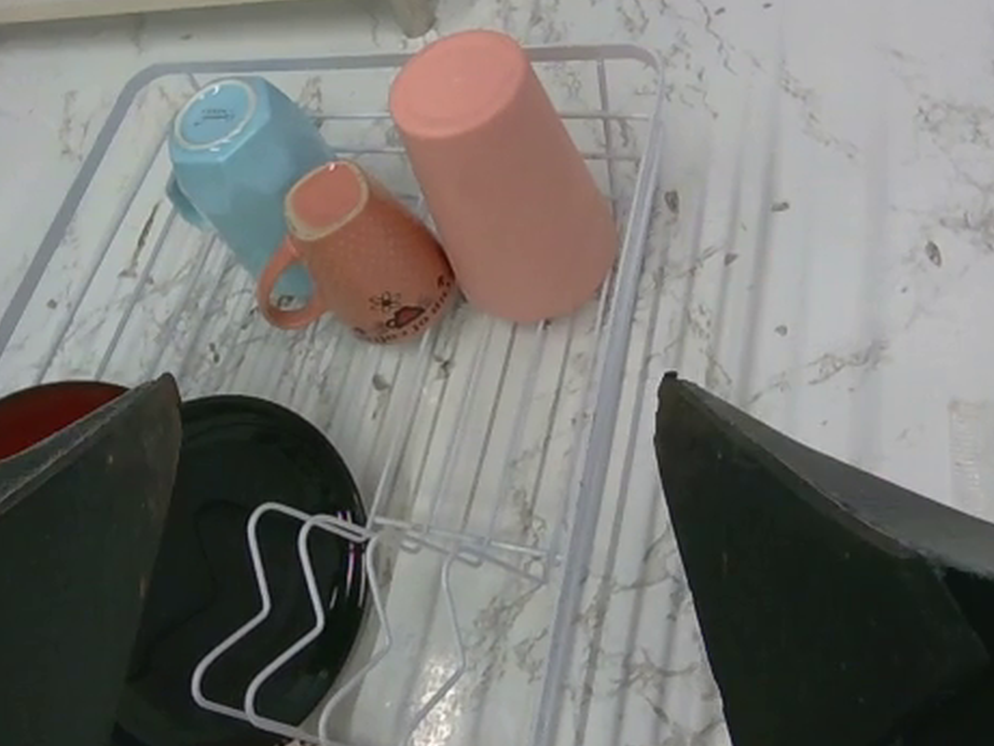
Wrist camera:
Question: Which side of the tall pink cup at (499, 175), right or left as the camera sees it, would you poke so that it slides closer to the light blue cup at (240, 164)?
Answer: right

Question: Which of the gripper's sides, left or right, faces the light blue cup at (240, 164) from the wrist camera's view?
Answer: left

